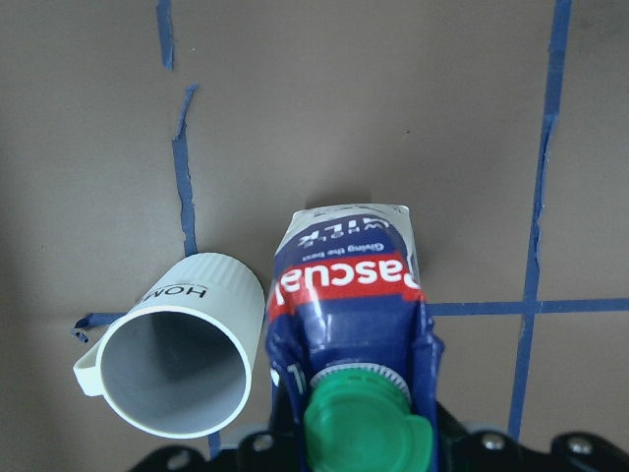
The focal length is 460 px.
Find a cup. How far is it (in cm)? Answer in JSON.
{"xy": [171, 364], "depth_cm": 30.1}
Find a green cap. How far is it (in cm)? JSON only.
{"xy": [361, 427], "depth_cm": 12.8}
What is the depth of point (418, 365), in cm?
14.1
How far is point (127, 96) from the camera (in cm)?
29.1
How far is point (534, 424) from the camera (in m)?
0.36
